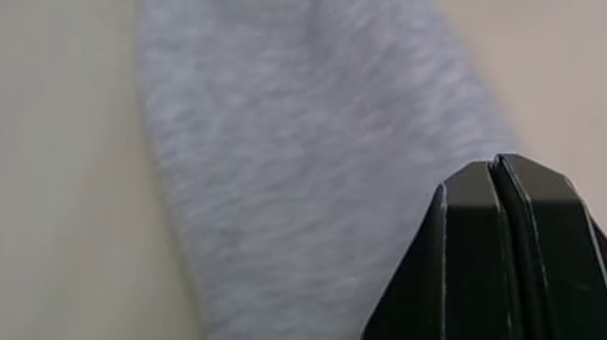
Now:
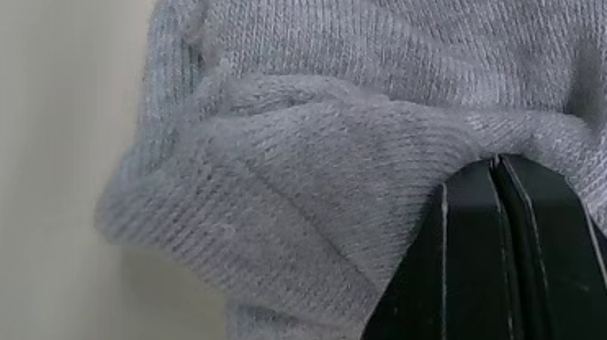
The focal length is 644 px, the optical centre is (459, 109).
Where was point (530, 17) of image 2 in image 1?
hidden
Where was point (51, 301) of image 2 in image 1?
out of view
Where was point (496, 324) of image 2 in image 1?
on the gripper
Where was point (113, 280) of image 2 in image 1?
out of view
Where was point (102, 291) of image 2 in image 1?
out of view
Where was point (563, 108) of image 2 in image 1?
out of view
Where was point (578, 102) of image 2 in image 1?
out of view
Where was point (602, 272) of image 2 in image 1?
on the gripper
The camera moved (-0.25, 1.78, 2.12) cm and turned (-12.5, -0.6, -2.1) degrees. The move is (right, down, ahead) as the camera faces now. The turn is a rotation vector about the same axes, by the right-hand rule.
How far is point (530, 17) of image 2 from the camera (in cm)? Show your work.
In image 1: hidden, so can't triangulate
Depth ≈ 10.6 cm
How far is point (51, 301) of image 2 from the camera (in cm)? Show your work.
In image 1: out of view, so can't triangulate
Depth ≈ 11.0 cm
